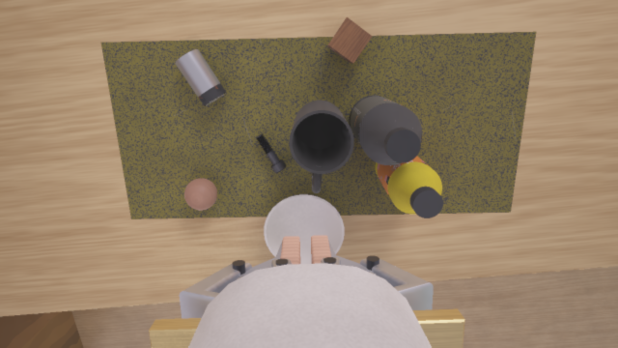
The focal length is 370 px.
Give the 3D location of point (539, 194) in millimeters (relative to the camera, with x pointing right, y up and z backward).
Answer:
(323, -29, -516)

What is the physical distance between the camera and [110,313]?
1.355 meters

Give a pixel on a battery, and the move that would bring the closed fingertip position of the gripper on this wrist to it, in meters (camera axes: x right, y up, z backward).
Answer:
(200,76), offset (-0.129, 0.154, -0.284)

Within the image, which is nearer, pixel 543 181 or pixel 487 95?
pixel 487 95

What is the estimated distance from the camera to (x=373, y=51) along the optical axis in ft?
1.519

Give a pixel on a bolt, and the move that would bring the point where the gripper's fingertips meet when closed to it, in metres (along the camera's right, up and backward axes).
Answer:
[271,155], offset (-0.048, 0.062, -0.329)

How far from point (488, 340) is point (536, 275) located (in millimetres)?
306

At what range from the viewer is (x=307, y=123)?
485 millimetres

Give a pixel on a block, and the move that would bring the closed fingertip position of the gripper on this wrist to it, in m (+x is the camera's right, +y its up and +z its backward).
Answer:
(350, 41), offset (0.049, 0.191, -0.268)

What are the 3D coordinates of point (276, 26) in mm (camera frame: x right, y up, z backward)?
(-40, 183, -456)

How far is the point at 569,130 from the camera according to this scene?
49.0 centimetres

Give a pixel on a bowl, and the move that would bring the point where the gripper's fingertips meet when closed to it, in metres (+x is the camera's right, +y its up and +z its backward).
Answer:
(303, 223), offset (-0.006, -0.034, -0.368)

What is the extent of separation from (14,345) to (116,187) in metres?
1.023

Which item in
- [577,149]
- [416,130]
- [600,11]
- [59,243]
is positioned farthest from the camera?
[59,243]

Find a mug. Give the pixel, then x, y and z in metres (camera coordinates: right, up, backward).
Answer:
[321,140], at (0.016, 0.045, -0.492)

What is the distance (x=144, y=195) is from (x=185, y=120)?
127mm

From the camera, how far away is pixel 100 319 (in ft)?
4.468

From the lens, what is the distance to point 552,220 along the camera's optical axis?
0.527m

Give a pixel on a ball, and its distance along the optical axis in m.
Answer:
(201, 193), 0.475 m

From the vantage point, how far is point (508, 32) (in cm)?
45.6

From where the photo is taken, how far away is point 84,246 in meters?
0.543

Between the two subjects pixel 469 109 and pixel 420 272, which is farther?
pixel 420 272

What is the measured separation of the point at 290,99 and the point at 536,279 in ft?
4.136
